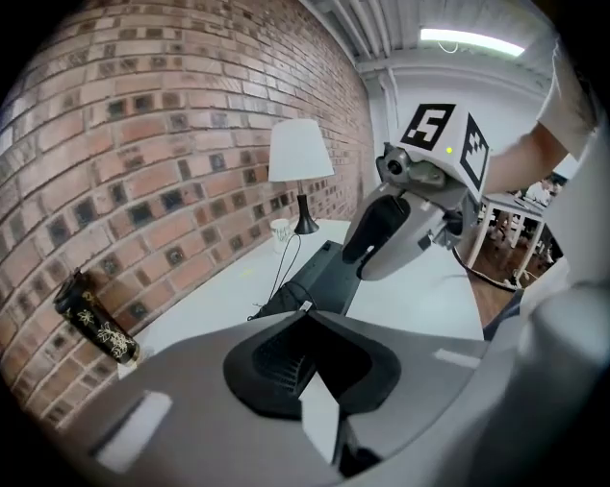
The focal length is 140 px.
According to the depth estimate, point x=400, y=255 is 4.5 inches from the camera.
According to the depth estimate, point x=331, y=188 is 37.1 inches from the camera.
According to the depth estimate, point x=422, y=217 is 4.1 inches from the camera.
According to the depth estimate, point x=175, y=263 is 11.2 inches from the camera.
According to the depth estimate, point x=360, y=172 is 61.7 inches from the camera.
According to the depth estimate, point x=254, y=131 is 15.5 inches from the camera.
